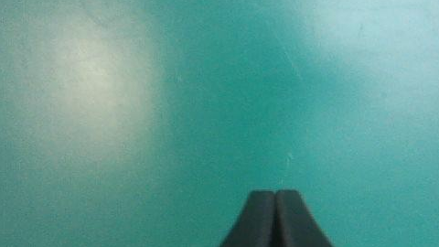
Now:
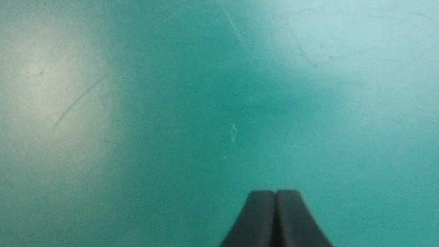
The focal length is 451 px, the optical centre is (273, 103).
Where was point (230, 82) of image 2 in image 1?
[286, 115]
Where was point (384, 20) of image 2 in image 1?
[436, 59]
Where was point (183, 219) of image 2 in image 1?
hidden
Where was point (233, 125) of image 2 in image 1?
[288, 154]
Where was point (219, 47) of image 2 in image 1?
[276, 82]
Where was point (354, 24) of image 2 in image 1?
[406, 62]
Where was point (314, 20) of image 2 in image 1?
[367, 58]
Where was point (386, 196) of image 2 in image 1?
[432, 224]
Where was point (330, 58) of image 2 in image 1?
[382, 93]
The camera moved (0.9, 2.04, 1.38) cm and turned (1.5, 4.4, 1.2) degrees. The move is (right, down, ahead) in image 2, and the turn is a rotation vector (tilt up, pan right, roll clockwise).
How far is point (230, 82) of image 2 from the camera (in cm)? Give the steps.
Same point in image 1: (286, 115)
Lens distortion: small
Corrected for the turn = (286, 115) rotated by (-1.5, -4.4, -1.2) degrees = (252, 127)
Disparity in y = 127 − 82 = 45 px
Pixels from centre = 127 − 103 = 24 px
Depth = (focal length × move down − pixels from centre × move ahead) / disparity = (451 × 2.04 − 24 × 1.38) / 45 = (920.04 − 33.12) / 45 = 886.92 / 45 = 19.7 cm
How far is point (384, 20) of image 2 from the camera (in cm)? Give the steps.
Same point in image 1: (436, 59)
Lens distortion: small
Corrected for the turn = (436, 59) rotated by (-1.5, -4.4, -1.2) degrees = (397, 69)
Disparity in y = 69 − 20 = 49 px
Pixels from centre = 69 − 103 = -34 px
Depth = (focal length × move down − pixels from centre × move ahead) / disparity = (451 × 2.04 − (-34) × 1.38) / 49 = (920.04 − (-46.92)) / 49 = 966.96 / 49 = 19.7 cm
